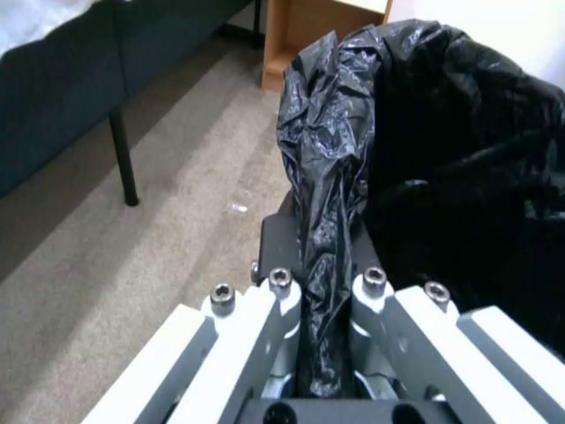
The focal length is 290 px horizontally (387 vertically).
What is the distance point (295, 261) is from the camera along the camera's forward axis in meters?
0.102

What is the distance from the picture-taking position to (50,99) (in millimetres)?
377

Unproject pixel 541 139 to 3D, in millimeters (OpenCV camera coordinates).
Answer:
(155, -32, 170)

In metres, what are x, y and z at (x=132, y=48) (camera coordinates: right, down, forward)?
(-0.265, -0.217, 0.508)

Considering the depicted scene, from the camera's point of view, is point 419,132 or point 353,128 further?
point 419,132

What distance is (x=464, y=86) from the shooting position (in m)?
0.162

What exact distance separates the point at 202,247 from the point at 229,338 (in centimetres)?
54.6

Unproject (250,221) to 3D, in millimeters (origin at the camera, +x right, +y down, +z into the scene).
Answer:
(-71, 18, 662)

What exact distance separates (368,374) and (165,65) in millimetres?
665

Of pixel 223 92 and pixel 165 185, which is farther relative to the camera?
pixel 223 92

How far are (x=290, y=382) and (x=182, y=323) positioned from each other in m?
0.040

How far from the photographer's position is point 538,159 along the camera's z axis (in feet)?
0.568

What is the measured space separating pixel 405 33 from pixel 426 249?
4.73 inches

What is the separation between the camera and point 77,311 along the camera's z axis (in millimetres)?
477

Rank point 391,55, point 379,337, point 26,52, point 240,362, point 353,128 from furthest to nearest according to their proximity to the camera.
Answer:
point 26,52, point 391,55, point 353,128, point 379,337, point 240,362

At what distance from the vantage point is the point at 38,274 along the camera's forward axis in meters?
0.507

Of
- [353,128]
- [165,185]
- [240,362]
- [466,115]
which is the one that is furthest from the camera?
[165,185]

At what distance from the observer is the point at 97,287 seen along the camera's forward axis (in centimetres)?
51.0

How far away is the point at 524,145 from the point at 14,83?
1.590 feet

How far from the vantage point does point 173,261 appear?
0.566 m

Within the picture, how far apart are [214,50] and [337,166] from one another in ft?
4.267

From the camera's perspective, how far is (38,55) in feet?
1.139

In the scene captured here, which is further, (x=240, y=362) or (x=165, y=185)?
(x=165, y=185)
